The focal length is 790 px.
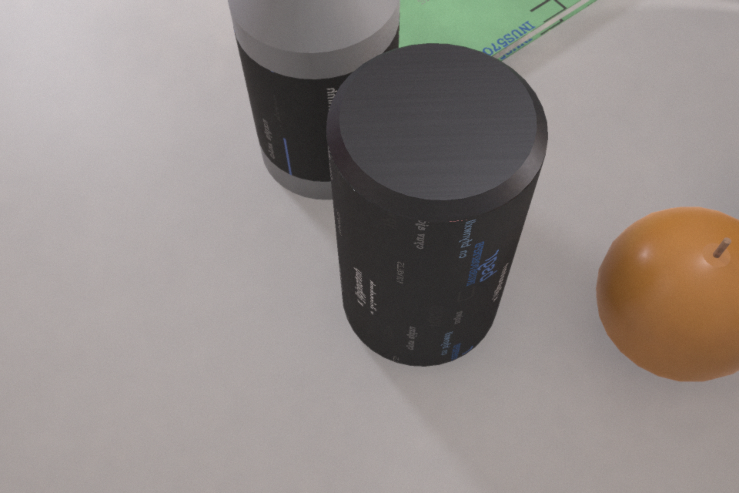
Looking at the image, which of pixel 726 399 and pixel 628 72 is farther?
pixel 628 72

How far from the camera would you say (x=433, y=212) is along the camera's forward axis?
219 millimetres

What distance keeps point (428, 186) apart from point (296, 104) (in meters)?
0.103

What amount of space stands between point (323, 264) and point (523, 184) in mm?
141

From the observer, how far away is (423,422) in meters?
0.312

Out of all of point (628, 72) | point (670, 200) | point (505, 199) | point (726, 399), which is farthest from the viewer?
point (628, 72)

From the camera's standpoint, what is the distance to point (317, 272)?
0.345m

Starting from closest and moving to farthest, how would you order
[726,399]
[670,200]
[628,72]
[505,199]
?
[505,199]
[726,399]
[670,200]
[628,72]

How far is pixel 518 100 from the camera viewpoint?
0.235 metres

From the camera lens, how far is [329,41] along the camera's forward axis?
0.278 meters

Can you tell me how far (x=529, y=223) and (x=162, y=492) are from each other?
191mm

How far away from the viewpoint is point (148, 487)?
30.1 centimetres

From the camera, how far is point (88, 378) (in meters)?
0.322

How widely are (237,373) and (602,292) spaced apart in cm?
14.8

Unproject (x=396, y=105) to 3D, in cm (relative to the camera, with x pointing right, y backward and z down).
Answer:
(0.8, -23.4, -4.2)

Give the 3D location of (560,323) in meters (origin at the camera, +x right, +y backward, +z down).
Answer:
(0.080, -0.332, 0.032)

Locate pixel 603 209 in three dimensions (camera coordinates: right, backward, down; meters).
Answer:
(0.106, -0.359, -0.017)

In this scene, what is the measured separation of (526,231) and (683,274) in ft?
0.293

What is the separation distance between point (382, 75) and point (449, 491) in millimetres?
158

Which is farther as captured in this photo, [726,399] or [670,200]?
[670,200]

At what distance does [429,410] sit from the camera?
314 mm

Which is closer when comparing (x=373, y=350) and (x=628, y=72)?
(x=373, y=350)

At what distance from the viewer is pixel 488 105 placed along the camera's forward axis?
0.768ft
